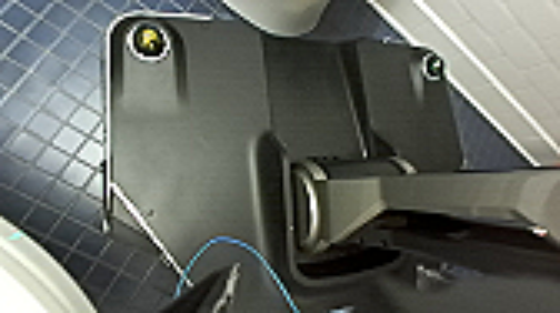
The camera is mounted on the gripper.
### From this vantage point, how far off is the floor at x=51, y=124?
59.8 centimetres

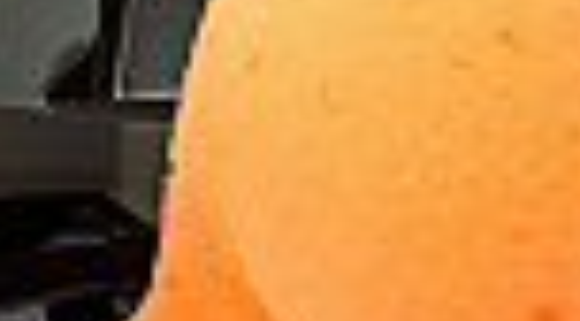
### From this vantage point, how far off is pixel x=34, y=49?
53.2 centimetres

